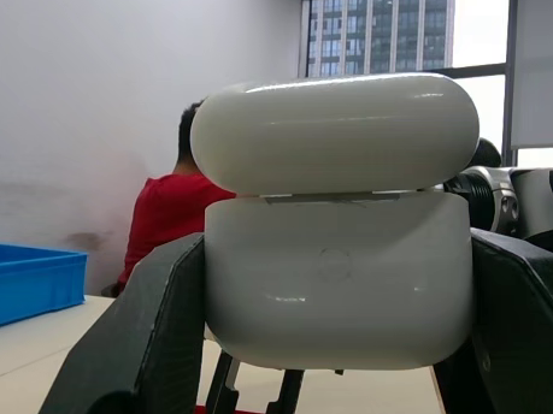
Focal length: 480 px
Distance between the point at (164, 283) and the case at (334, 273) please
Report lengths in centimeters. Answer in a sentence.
The estimated distance from the case at (334, 273) to the point at (164, 283) is 3.0 centimetres.
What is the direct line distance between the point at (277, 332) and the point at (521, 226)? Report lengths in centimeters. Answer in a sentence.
Between the point at (277, 332) and the point at (521, 226), the distance is 30.4 centimetres.
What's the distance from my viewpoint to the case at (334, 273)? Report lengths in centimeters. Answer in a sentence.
Judging by eye, the case at (334, 273) is 8.5 centimetres from the camera.
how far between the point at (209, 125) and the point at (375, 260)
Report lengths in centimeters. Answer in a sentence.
Measured in 3D, the distance from the point at (209, 125) to the point at (375, 260) is 3.7 centimetres.
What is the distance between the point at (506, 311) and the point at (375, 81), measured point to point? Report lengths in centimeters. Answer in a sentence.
The distance from the point at (506, 311) to the point at (375, 81) is 4.4 centimetres.
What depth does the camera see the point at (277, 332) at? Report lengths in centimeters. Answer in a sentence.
The point at (277, 332) is at a depth of 8.4 centimetres.
